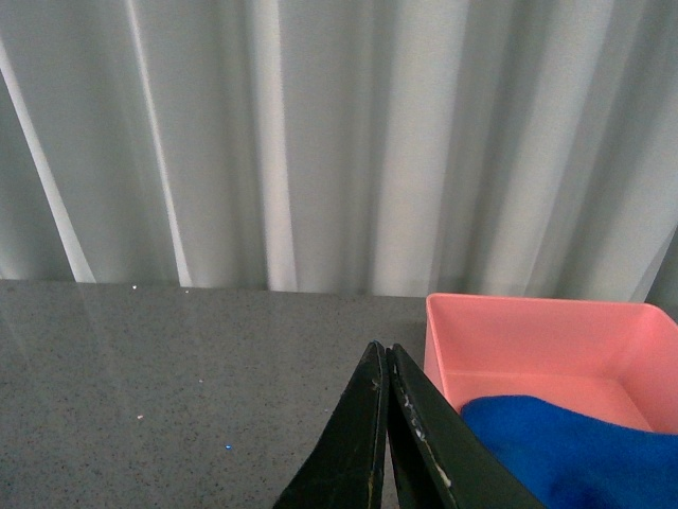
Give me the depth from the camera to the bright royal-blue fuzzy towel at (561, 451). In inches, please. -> It's 14.7 inches away.
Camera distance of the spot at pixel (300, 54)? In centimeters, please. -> Depth: 46.5 centimeters.
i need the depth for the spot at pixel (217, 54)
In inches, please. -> Close to 19.6 inches.
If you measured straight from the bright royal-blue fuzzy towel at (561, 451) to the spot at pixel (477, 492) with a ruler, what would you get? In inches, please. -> roughly 15.3 inches
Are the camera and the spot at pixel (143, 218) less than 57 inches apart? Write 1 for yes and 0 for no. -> 1
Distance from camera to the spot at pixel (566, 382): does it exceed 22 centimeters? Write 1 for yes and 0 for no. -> 1
